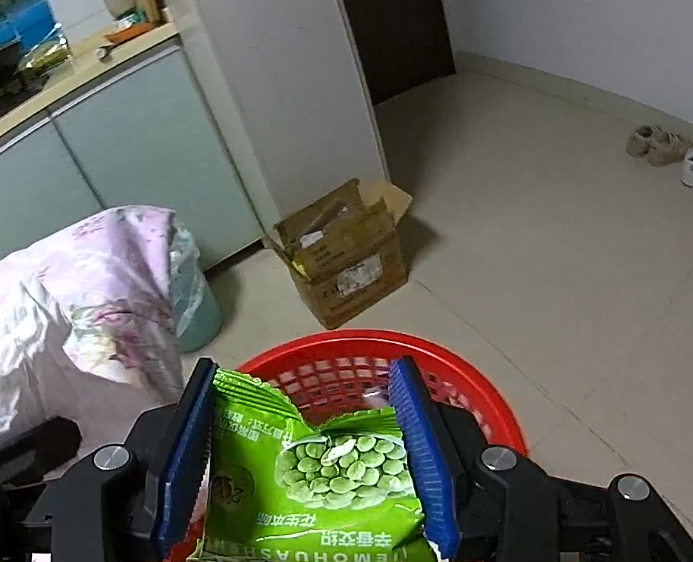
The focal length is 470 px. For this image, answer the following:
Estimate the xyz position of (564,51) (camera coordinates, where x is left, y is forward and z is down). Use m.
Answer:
(-0.938, 1.637, -0.939)

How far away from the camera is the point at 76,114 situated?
964 mm

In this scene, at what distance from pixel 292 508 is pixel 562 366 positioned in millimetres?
996

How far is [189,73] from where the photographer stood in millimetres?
1066

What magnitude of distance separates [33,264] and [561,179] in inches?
57.23

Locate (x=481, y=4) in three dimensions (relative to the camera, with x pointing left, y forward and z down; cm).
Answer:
(-65.2, 181.4, -125.7)

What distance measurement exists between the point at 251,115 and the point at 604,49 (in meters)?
1.43

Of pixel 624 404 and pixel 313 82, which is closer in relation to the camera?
pixel 624 404

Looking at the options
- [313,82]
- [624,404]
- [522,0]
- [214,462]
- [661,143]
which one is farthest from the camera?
[522,0]

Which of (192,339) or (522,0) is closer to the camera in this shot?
(192,339)

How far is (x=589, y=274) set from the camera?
1.09 m

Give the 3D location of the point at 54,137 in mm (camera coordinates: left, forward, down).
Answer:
(724, 958, -354)

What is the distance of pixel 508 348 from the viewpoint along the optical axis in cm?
102.2

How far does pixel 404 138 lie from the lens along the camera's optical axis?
1.81m

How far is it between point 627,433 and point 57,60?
6.330 feet

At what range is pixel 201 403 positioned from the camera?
3.76 inches

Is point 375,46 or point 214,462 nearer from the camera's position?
point 214,462

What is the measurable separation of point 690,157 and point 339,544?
5.363ft

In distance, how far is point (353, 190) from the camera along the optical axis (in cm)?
118.7

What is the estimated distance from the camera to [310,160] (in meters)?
1.09

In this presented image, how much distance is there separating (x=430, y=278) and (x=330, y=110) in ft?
1.66

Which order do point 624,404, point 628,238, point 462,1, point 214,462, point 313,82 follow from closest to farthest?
1. point 214,462
2. point 624,404
3. point 313,82
4. point 628,238
5. point 462,1

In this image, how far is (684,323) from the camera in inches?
35.62
